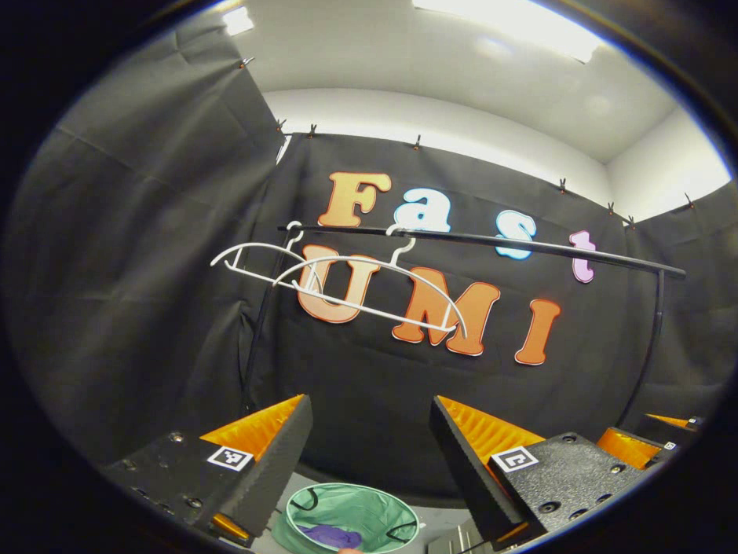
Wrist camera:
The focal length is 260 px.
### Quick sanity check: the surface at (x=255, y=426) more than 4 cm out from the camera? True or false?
True

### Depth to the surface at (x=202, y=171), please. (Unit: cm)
Approximately 60 cm

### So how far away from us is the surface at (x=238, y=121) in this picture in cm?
Approximately 64 cm

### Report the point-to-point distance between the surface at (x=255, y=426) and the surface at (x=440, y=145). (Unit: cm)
Approximately 120 cm

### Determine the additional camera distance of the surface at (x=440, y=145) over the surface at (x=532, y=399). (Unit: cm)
Approximately 33 cm

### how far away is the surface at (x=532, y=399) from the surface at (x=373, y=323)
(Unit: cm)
Approximately 64 cm

